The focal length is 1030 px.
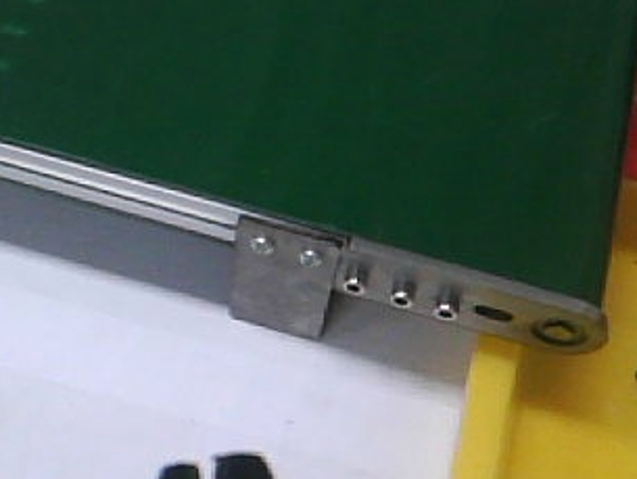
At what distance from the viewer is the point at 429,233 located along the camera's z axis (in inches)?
12.51

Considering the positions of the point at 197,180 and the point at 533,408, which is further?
the point at 533,408

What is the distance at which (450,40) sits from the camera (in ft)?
1.168

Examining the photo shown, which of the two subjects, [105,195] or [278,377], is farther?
[278,377]

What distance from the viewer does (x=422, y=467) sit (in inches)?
13.98

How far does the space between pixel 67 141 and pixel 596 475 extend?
0.208 m

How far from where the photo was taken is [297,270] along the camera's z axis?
32.8 cm

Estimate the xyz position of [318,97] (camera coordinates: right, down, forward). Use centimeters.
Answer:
(0.0, -4.6, 33.8)

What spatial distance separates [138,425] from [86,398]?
0.021 meters

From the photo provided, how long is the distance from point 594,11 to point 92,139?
17.8cm

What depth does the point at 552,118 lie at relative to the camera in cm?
34.5

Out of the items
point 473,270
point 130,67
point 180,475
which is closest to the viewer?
point 180,475

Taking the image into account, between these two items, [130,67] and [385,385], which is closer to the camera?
[130,67]

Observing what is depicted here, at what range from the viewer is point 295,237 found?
315 millimetres

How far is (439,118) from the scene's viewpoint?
1.115 feet

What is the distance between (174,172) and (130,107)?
0.028 metres

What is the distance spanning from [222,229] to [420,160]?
0.217ft

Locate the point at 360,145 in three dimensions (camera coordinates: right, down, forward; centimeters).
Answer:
(1.3, -3.0, 33.1)

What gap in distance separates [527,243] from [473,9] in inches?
3.62

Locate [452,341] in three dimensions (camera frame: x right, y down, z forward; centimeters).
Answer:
(4.8, 3.7, 37.8)

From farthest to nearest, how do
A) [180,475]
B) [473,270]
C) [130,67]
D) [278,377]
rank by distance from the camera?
[278,377] > [130,67] > [473,270] > [180,475]

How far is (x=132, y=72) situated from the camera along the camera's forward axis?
0.334 metres

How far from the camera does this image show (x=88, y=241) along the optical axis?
381mm
